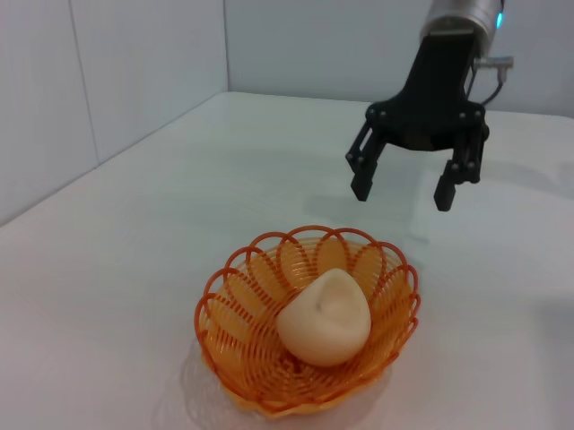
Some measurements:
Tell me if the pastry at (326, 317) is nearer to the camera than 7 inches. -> No
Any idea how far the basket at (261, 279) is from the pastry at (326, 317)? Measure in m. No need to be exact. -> About 0.08 meters
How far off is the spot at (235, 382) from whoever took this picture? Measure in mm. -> About 324 millimeters
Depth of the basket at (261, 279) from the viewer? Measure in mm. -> About 403 millimeters
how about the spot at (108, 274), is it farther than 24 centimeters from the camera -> Yes
